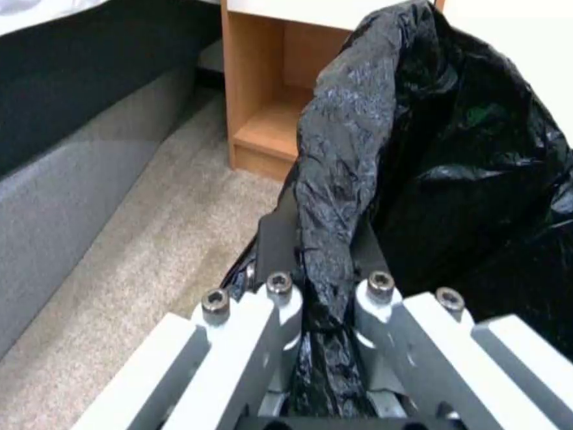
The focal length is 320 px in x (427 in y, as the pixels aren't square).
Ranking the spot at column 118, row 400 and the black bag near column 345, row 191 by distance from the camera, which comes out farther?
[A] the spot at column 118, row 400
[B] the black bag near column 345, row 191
B
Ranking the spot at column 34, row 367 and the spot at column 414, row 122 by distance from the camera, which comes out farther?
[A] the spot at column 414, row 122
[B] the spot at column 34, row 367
B
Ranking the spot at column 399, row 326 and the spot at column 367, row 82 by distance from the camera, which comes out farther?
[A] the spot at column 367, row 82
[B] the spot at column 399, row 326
A
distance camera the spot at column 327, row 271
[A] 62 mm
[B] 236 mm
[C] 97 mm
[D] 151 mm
C
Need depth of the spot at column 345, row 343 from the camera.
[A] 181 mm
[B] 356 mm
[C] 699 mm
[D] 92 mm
D
